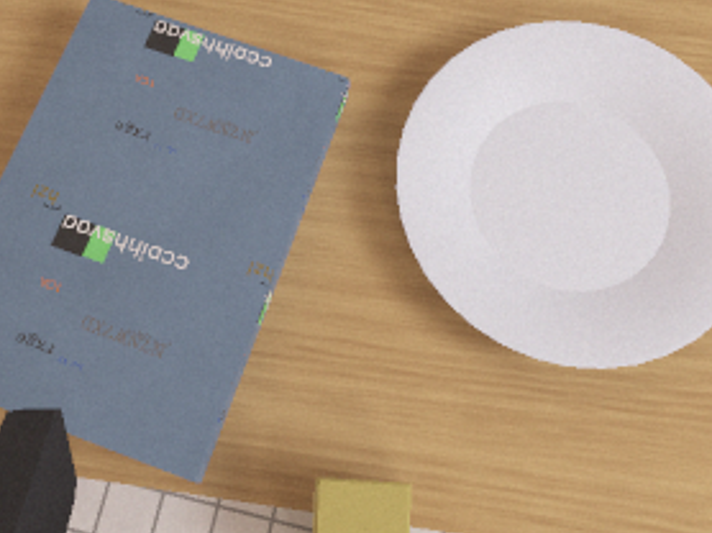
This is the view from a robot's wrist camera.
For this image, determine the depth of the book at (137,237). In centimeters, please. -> 39.6 centimeters
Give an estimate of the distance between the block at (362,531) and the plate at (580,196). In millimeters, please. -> 192 millimeters
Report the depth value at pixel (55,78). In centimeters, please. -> 41.1 centimeters
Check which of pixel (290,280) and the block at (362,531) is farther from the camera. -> pixel (290,280)
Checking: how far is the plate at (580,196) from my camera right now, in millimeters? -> 435 millimeters
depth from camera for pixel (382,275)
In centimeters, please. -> 42.3 centimeters
